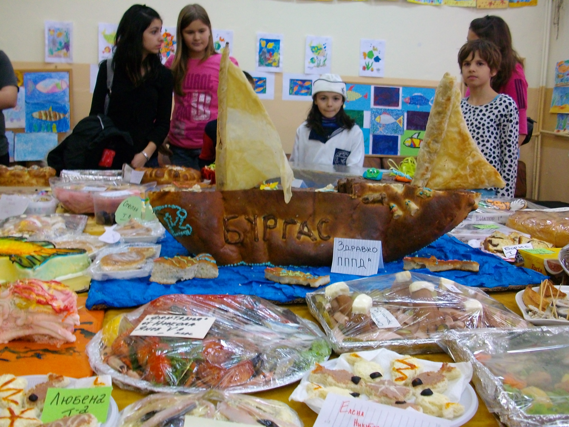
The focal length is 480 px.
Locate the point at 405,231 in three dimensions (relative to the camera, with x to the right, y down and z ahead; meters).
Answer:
(0.52, 0.08, 2.04)

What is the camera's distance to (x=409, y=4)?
224 inches

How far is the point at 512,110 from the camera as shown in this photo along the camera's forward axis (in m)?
3.34

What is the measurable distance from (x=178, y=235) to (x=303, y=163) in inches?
87.1

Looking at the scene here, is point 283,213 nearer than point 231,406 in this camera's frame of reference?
No

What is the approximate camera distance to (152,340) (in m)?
1.23

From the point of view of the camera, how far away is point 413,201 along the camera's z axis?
201 centimetres

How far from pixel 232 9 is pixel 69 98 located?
6.68 feet

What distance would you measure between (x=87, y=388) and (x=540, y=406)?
0.97 metres

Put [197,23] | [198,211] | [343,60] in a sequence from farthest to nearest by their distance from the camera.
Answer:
1. [343,60]
2. [197,23]
3. [198,211]

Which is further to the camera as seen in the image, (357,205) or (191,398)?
(357,205)

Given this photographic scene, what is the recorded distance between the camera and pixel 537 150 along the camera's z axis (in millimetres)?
6291

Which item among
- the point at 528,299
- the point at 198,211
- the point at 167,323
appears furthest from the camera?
the point at 198,211

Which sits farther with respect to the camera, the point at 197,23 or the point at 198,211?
the point at 197,23

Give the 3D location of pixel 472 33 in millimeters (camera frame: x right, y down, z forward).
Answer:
(1521, -1452, 3829)

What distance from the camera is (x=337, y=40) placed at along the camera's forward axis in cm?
563

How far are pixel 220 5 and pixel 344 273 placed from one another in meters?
4.36

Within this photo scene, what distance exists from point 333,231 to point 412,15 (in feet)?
15.2

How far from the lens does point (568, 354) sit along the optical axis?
1.20 metres

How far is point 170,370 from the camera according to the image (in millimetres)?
1150

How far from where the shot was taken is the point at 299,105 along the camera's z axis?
18.7ft

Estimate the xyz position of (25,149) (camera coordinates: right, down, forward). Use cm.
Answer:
(-281, -69, 527)

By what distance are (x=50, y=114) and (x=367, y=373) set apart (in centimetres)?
514
